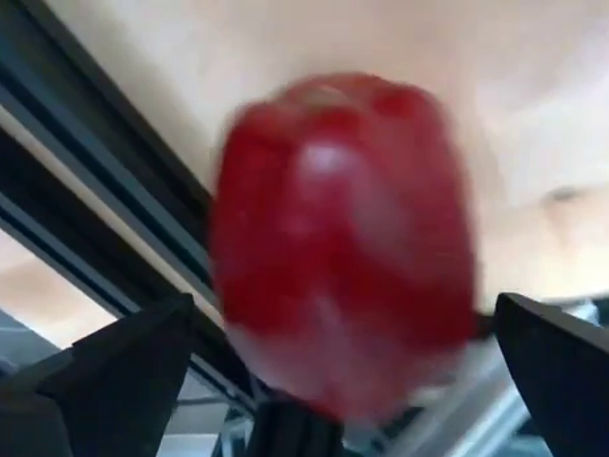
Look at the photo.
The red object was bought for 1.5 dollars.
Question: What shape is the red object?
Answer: It is rounded and blocky, narrowing slightly towards the top.

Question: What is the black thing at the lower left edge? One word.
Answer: Gripper

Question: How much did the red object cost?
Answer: The red object cost 1.5 dollars.

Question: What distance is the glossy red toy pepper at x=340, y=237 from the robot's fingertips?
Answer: 1.3 inches

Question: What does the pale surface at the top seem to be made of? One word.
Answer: Wood

